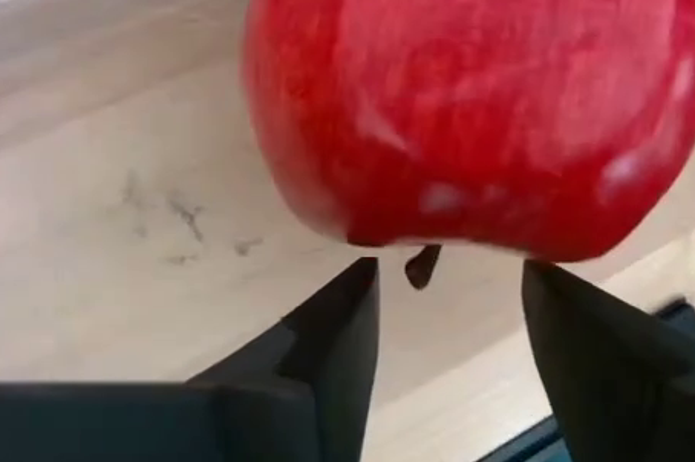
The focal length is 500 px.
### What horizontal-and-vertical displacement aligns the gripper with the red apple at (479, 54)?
0.001 m right and 0.050 m up

